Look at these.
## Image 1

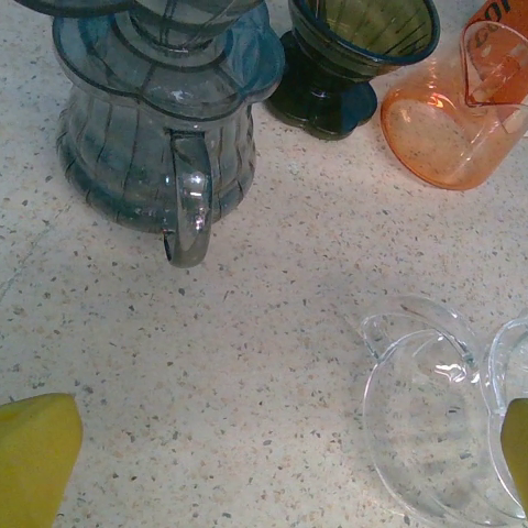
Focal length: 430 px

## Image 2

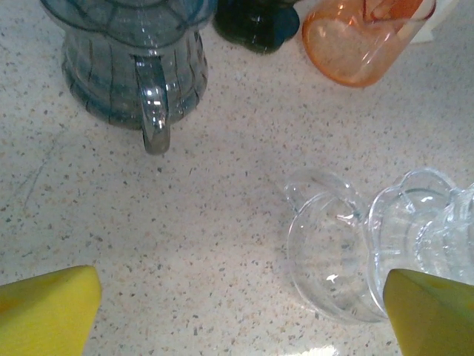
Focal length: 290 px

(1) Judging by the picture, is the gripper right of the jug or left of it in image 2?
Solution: right
